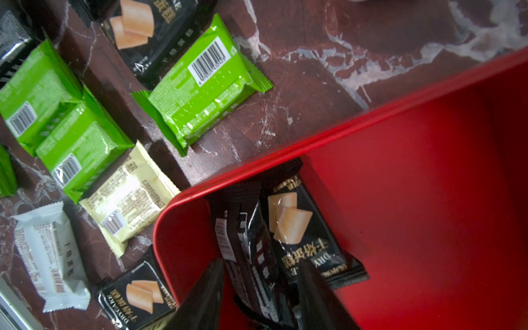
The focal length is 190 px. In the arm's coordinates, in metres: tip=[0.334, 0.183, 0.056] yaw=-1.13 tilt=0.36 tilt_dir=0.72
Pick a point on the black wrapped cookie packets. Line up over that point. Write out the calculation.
Black wrapped cookie packets: pixel (248, 228)
Spot straight below the gripper: (262, 253)
Error right in the image ≈ -0.007 m
Error up in the image ≈ 0.015 m
Image right, in the arm's axes = (cos(yaw), sin(yaw)) = (cos(-1.13), sin(-1.13)) = (0.427, -0.904)
Image up, in the arm's axes = (-sin(yaw), cos(yaw)) = (0.904, 0.427)
Move = error right * image right + error up * image up = -0.007 * (0.427, -0.904) + 0.015 * (0.904, 0.427) = (0.011, 0.013) m
Target = tip + move = (0.334, 0.183) + (0.011, 0.013) = (0.345, 0.196) m
Distance to move = sqrt(0.011^2 + 0.013^2) = 0.017 m
Lined up before the move (within 0.02 m)? 0.017 < 0.02, so yes
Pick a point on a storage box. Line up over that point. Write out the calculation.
Storage box: pixel (414, 171)
Spot straight below the gripper: (262, 253)
Error right in the image ≈ 0.093 m
Error up in the image ≈ 0.042 m
Image right, in the arm's axes = (cos(yaw), sin(yaw)) = (cos(-1.13), sin(-1.13)) = (0.427, -0.904)
Image up, in the arm's axes = (-sin(yaw), cos(yaw)) = (0.904, 0.427)
Move = error right * image right + error up * image up = 0.093 * (0.427, -0.904) + 0.042 * (0.904, 0.427) = (0.078, -0.066) m
Target = tip + move = (0.334, 0.183) + (0.078, -0.066) = (0.412, 0.117) m
Distance to move = sqrt(0.078^2 + (-0.066)^2) = 0.102 m
Lined up before the move (within 0.02 m)? 0.102 >= 0.02, so no
